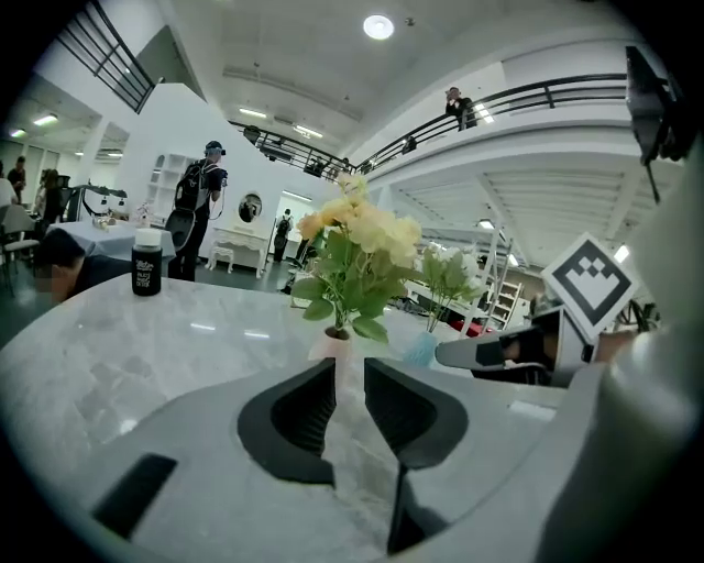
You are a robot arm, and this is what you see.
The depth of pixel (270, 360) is 26.8 cm.
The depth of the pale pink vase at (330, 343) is 17.8 cm.
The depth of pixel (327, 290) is 18.4 cm.
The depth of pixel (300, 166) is 437.0 cm.
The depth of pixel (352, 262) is 18.5 cm.
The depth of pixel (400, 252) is 16.5 cm.
